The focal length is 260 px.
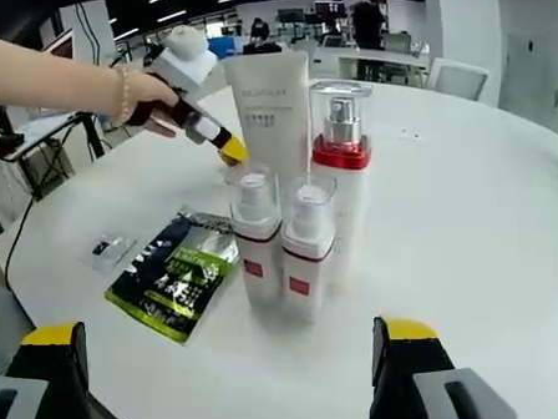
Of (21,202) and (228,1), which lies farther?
(228,1)

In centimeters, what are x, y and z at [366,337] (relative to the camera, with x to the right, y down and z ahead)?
(7.5, 10.1, 18.8)

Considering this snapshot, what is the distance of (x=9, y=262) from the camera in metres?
0.256

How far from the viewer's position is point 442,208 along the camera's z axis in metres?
0.304

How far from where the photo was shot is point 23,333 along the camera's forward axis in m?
0.168

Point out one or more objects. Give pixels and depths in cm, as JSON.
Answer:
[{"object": "bottles", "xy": [297, 235], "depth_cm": 15.3}]

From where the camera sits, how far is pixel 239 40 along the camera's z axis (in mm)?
2577

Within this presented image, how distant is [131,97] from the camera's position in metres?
0.246

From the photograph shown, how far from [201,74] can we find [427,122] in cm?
54.3

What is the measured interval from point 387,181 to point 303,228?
266mm

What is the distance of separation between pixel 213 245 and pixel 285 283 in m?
0.125

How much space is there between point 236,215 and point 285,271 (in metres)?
0.050

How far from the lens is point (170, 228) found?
0.306m

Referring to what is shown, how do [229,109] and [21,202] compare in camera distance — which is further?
[21,202]

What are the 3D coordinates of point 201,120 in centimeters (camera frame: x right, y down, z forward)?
(-9.4, -11.2, 30.5)

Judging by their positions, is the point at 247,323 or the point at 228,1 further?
the point at 228,1

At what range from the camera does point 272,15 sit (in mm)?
4303

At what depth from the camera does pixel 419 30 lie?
12.497 ft
